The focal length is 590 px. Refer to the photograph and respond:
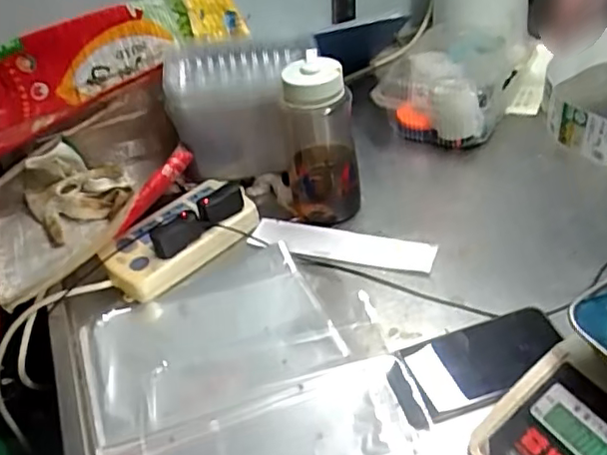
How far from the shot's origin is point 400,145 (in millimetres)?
856

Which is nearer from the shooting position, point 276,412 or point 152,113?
point 276,412

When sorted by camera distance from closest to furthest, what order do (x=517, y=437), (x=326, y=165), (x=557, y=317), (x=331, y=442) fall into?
(x=517, y=437) → (x=331, y=442) → (x=557, y=317) → (x=326, y=165)

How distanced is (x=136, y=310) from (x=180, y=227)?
0.344 ft

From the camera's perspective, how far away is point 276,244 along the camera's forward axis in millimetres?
688

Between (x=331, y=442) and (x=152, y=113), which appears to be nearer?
(x=331, y=442)

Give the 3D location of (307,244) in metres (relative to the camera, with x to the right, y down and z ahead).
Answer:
(0.005, 0.021, 0.706)

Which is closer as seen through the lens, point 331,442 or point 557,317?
point 331,442

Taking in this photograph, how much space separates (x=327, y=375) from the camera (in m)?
0.546

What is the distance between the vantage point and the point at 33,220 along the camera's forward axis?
2.602 feet

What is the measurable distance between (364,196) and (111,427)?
42.2cm

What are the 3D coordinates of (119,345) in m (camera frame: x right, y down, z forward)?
(-0.197, 0.126, 0.632)

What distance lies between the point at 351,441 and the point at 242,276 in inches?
9.26

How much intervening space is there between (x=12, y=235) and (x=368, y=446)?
0.545 meters

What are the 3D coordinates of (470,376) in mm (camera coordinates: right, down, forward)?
(151, 135, 535)

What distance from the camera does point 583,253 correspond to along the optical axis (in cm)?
64.3

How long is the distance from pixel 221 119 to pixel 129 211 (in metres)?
0.191

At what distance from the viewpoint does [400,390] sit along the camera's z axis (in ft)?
1.746

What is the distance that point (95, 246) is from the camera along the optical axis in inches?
26.91

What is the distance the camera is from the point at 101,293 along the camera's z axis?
0.687 meters

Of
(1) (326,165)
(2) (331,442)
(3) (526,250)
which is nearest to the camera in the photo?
(2) (331,442)

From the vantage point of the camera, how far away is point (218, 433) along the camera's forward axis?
1.683ft
